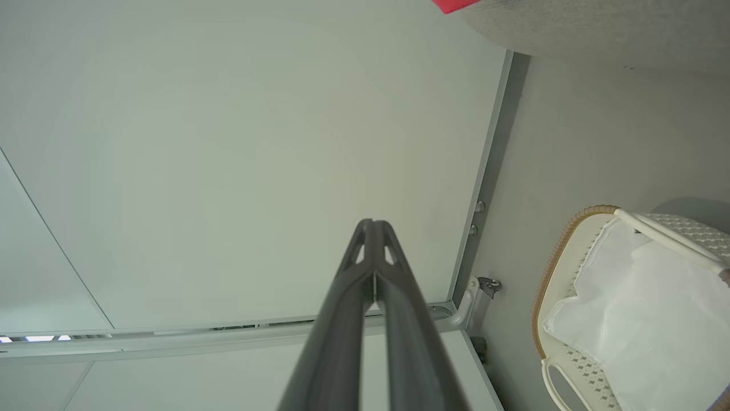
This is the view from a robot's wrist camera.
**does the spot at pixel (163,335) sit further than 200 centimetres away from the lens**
no

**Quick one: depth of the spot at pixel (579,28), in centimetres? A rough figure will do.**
20 centimetres

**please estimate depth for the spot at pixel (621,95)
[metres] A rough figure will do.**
0.44 metres

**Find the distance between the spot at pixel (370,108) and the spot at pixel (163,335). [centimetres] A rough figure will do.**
90 centimetres

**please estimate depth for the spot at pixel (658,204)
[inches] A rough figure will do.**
16 inches

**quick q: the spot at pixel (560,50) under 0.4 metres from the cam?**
yes

